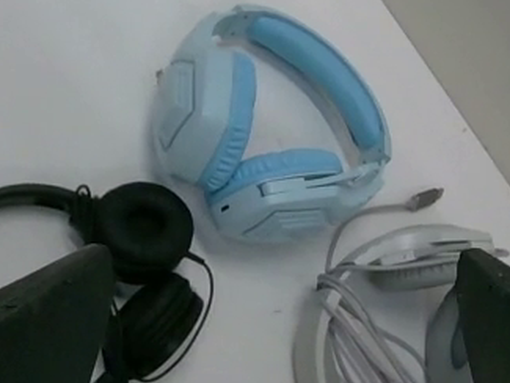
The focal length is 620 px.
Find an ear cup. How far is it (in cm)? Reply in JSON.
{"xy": [143, 220], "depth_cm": 41.4}
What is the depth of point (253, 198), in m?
0.430
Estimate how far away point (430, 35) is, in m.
0.687
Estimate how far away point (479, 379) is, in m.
0.130
